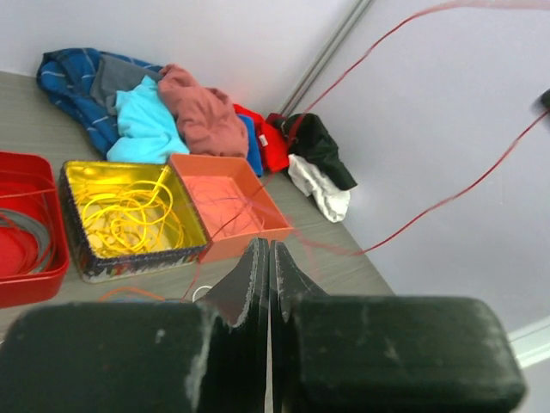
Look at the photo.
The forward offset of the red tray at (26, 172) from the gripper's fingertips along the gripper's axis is 242 mm.
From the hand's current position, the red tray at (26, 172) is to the left.
